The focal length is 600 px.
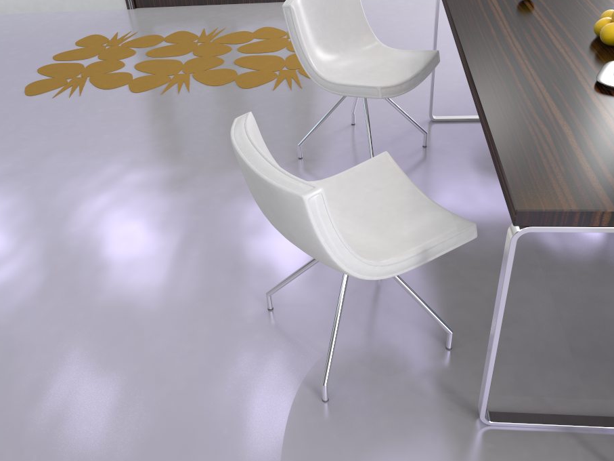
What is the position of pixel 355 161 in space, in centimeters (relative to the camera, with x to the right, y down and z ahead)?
(25, -36, 311)

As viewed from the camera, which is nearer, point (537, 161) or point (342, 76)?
point (537, 161)

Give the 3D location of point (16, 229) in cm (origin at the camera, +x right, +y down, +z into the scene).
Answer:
(-136, 0, 279)

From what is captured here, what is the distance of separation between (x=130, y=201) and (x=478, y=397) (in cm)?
187

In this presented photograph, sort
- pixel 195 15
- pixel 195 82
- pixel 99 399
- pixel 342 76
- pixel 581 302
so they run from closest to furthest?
pixel 99 399 < pixel 581 302 < pixel 342 76 < pixel 195 82 < pixel 195 15

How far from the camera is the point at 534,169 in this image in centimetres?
148

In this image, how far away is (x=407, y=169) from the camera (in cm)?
302

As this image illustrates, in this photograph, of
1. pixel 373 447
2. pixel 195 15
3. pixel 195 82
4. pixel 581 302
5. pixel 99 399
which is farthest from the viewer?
pixel 195 15

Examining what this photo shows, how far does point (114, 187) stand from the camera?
120 inches

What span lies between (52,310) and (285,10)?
1632 mm

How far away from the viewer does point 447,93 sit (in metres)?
3.71

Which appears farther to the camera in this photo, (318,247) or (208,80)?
(208,80)

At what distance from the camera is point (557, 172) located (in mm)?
1466

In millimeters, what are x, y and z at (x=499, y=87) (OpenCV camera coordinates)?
(599, -445, 1877)

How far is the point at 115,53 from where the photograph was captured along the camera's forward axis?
4.66 metres

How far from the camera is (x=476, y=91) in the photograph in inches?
73.6

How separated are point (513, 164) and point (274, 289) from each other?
3.28 ft

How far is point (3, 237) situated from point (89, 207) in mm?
404

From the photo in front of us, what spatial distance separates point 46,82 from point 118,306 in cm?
263

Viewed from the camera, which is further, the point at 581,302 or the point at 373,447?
the point at 581,302

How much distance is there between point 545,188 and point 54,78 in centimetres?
390

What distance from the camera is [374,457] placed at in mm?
1751

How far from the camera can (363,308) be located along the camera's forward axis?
2.24m
